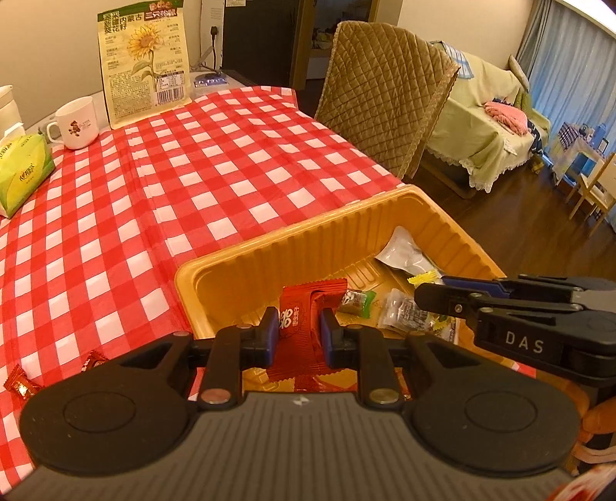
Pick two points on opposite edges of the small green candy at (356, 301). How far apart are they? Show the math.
True size ≈ 2.4 cm
Edge pixels: (353, 314), (359, 290)
Size in the image = sqrt((359 - 353)^2 + (314 - 290)^2) = 25 px
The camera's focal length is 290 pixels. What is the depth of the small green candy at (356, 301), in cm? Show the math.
Distance from the camera = focal length * true size / size in the image = 290 * 2.4 / 25 = 27.8 cm
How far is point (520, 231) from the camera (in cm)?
169.2
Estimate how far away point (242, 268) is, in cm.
23.1
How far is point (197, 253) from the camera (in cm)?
29.6
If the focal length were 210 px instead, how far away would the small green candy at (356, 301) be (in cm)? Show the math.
Distance from the camera = focal length * true size / size in the image = 210 * 2.4 / 25 = 20.2 cm
